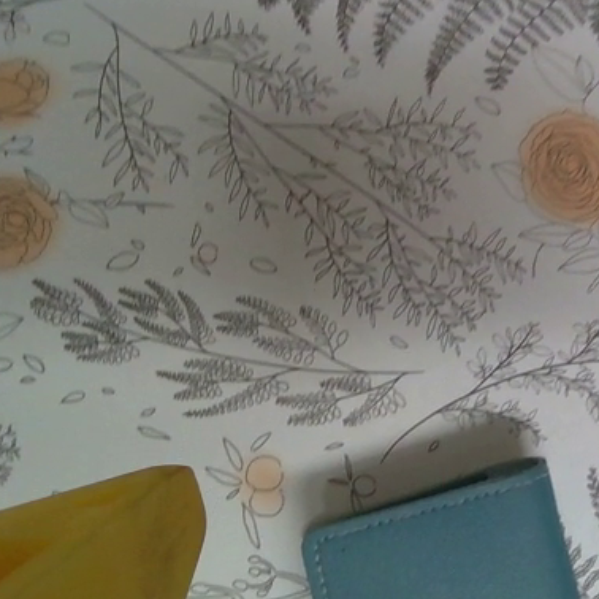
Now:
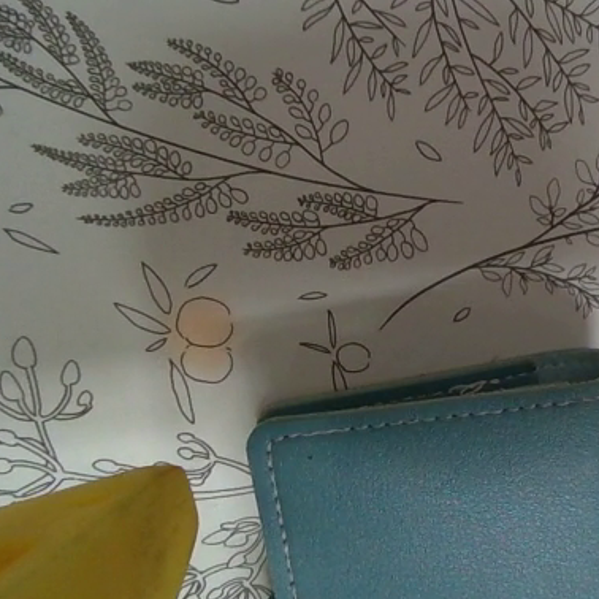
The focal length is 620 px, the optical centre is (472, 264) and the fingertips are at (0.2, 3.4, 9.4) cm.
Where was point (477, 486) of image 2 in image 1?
[455, 556]
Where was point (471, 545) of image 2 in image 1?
out of view
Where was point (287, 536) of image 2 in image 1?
out of view
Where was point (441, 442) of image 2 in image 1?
[427, 529]
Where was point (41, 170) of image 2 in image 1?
[161, 386]
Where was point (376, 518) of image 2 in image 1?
[391, 590]
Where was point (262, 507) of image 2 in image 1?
[313, 592]
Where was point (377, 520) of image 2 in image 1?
[392, 591]
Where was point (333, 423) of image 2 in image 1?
[356, 524]
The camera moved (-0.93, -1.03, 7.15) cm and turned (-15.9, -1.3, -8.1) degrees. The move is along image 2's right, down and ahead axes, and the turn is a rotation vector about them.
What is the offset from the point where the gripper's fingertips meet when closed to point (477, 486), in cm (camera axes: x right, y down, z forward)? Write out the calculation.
In image 1: (455, 556)
Lens distortion: small
Without the rotation = (455, 556) rotated by (15.9, 1.3, 8.1) degrees = (444, 362)
Shift in y = 362 − 486 = -124 px
Pixels from centre = 362 − 264 = 98 px
Depth = (focal length × move down − pixels from centre × move ahead) / shift = (620 × (-1.03) − 98 × 7.15) / (-124) = (-638.6 − 700.7) / (-124) = -1339.3 / (-124) = 10.8 cm
Right of the camera = (x − centre x) × depth / focal length = (477 − 472) × 10.8 / 620 = 0.1 cm
Down from the camera = (y − centre y) × depth / focal length = (486 − 264) × 10.8 / 620 = 3.9 cm
From the fingertips = (right, down, depth) − fingertips = (0.1, 3.9, 10.8) − (0.2, 3.4, 9.4) = (-0.1, 0.5, 1.4) cm
Between the fingers? maybe
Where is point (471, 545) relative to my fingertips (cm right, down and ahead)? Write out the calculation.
In image 1: out of view, so can't triangulate
Estimated depth ≈ 11.6 cm
Right of the camera = (x − centre x) × depth / focal length = (471 − 472) × 11.6 / 620 = 0.0 cm
Down from the camera = (y − centre y) × depth / focal length = (545 − 264) × 11.6 / 620 = 5.3 cm
From the fingertips = (right, down, depth) − fingertips = (0.0, 5.3, 11.6) − (0.2, 3.4, 9.4) = (-0.2, 1.9, 2.2) cm
Between the fingers? no
